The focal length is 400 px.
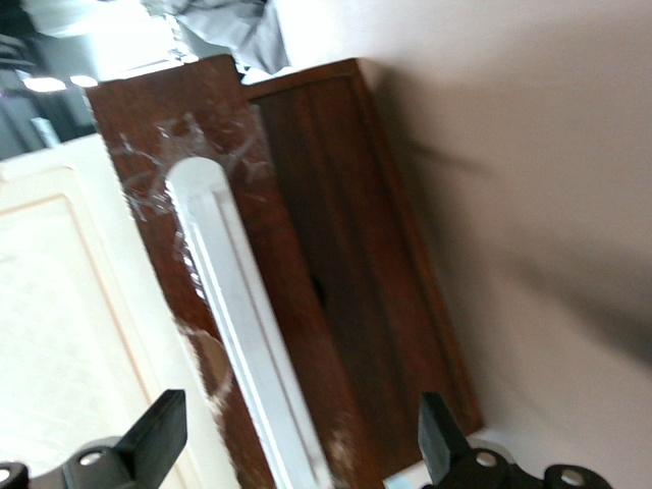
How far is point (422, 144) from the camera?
0.292 metres

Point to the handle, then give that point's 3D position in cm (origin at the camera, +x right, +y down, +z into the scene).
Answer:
(246, 337), at (-4.4, 4.6, 20.8)

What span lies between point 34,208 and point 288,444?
0.244m

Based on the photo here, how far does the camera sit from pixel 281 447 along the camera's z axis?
0.710 ft

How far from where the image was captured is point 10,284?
282mm

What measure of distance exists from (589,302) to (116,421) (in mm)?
325

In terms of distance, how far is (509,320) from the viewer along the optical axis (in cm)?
26.5

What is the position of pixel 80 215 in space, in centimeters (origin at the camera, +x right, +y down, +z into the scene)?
(-18.3, -2.5, 28.9)

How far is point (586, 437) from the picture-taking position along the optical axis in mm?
233

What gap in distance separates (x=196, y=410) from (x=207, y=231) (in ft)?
0.574

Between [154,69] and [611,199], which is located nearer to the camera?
[611,199]

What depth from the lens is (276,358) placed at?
0.215m

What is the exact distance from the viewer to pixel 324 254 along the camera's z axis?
1.075ft

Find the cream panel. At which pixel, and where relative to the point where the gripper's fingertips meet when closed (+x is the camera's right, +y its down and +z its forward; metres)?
(61, 337), offset (-0.185, 0.012, 0.126)

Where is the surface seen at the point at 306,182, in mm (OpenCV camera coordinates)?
(-19, -55, 323)

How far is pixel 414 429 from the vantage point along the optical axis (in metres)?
0.349

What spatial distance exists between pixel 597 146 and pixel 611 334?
9.0 centimetres

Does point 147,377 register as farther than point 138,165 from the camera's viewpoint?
Yes

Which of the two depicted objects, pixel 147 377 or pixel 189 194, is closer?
pixel 189 194
